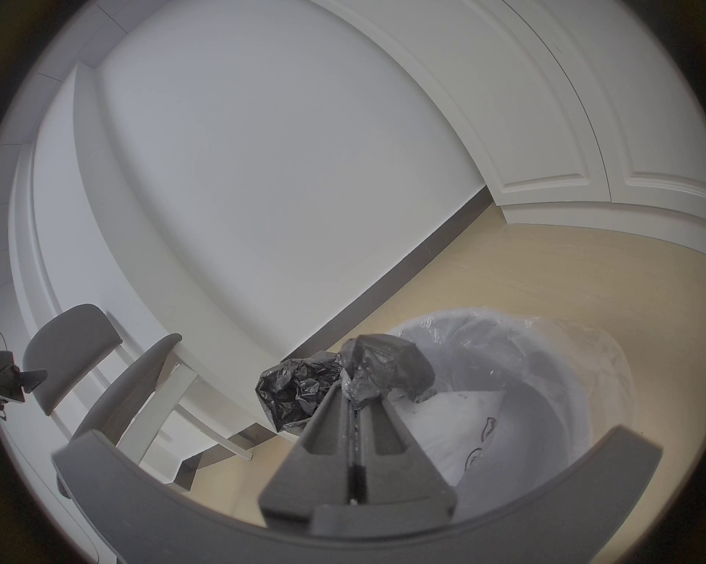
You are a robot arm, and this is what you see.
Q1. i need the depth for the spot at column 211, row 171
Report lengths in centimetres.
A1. About 54.9 centimetres.

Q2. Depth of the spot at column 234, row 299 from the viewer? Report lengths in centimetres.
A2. About 67.8 centimetres.

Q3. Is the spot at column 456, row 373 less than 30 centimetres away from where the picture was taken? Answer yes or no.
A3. Yes.

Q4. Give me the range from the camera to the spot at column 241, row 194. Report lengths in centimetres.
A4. About 59.6 centimetres.

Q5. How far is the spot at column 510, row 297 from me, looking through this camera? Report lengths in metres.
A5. About 0.381 metres.

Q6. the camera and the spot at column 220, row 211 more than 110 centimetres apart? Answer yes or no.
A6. No.

